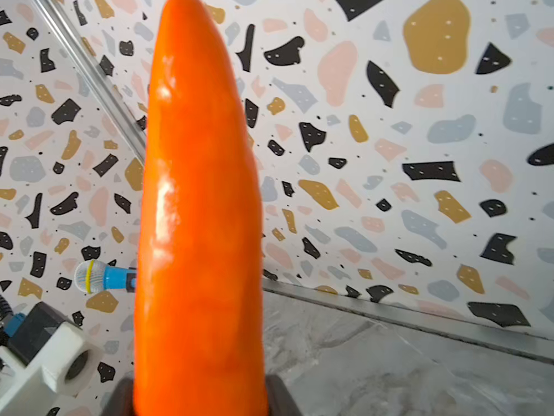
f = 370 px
(1) Tell me how far into the scene the point at (317, 38) sits, measured from the camera. [mm] Answer in a sentence.
Solution: In camera coordinates, the point at (317, 38) has a depth of 413 mm.
(2) What's the depth of the point at (373, 329) in this frame, in mm? Answer in a sentence.
Solution: From the look of it, the point at (373, 329) is 581 mm from the camera.
(3) Of the point at (140, 128) and the point at (11, 315), which sits deeper in the scene? Answer in a sentence.
Solution: Given the point at (140, 128) and the point at (11, 315), the farther one from the lens is the point at (140, 128).
(4) quick q: the point at (149, 229) farther from cam than the point at (300, 128)? (yes/no)
Solution: no
(5) Depth estimate for the point at (20, 38), please. [mm] Answer in a sentence.
Solution: The distance between the lens and the point at (20, 38) is 610 mm.
